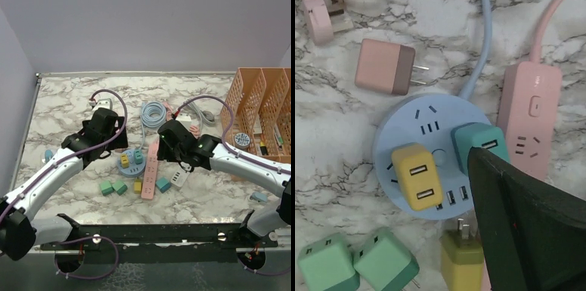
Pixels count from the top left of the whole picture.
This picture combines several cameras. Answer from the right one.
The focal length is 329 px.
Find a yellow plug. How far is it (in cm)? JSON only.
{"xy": [416, 177], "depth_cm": 22.9}
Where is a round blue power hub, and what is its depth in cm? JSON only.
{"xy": [427, 121], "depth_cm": 27.4}
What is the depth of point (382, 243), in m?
0.280
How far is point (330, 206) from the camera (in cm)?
29.6
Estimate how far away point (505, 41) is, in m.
0.311
